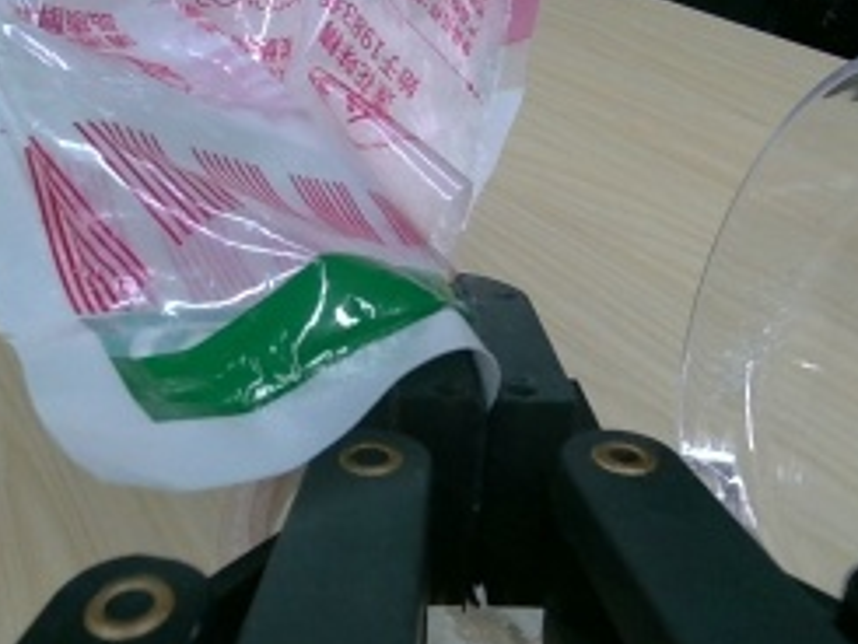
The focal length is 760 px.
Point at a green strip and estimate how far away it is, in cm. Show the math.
Pixel: (351, 299)
Endpoints: (142, 404), (409, 273)
Size in pixels = sqrt((409 - 142)^2 + (404 - 273)^2) = 297 px
Actual size ≈ 3.3 cm
Depth = focal length * actual size / size in pixels = 760 * 3.3 / 297 = 8.4 cm
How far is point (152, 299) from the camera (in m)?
0.09
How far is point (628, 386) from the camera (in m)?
0.29
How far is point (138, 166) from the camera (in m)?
0.09
